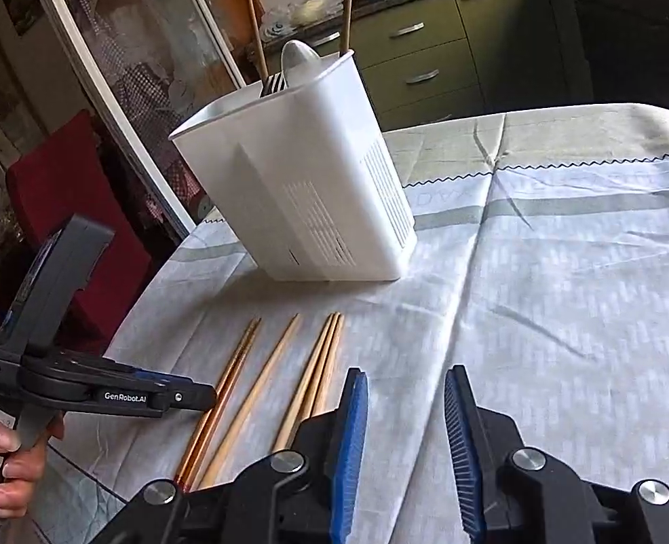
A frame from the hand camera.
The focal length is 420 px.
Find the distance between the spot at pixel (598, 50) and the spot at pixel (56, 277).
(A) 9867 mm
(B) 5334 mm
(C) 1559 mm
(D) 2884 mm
(C) 1559 mm
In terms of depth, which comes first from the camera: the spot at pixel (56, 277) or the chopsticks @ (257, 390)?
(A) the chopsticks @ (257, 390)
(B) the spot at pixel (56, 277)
(B) the spot at pixel (56, 277)
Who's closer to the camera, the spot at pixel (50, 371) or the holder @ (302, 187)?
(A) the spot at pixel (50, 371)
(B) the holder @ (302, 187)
(A) the spot at pixel (50, 371)
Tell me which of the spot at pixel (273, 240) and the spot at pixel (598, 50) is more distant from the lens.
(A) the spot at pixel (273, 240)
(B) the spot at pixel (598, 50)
(B) the spot at pixel (598, 50)
